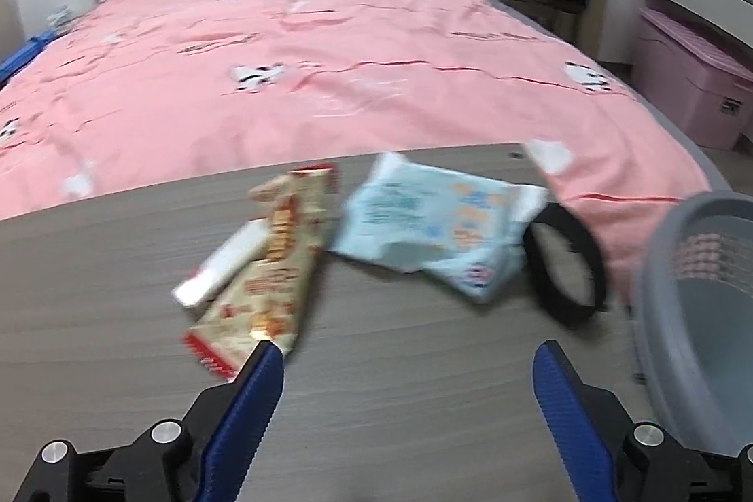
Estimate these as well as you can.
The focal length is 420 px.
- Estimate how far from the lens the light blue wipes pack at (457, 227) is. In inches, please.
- 8.6 inches
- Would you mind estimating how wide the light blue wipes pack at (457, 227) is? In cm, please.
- 5.6 centimeters
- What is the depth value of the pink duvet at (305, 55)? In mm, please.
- 570 millimeters
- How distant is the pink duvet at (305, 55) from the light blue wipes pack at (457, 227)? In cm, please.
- 48.7 centimeters
